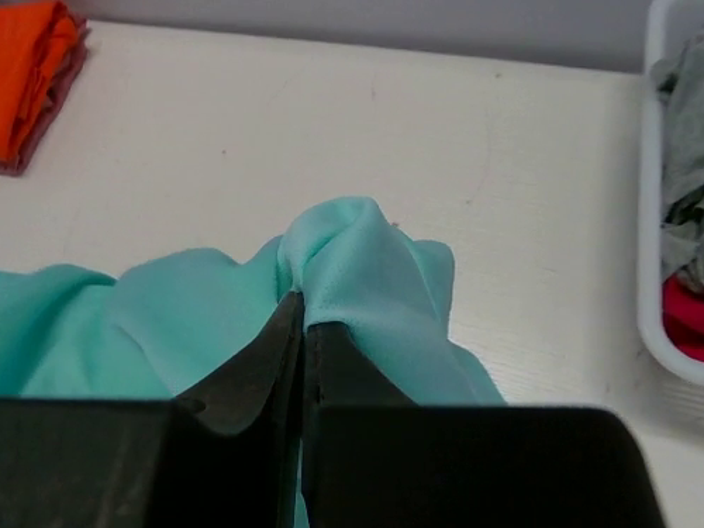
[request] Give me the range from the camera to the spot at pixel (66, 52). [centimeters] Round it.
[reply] 64 cm
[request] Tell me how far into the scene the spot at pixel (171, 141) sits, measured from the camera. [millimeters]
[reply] 606 mm
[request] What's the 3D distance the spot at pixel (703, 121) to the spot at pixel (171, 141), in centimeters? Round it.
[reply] 50 cm
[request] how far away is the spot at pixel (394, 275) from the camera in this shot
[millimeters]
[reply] 167 mm
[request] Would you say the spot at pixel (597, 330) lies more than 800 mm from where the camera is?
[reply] No
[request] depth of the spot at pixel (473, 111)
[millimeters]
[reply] 567 mm
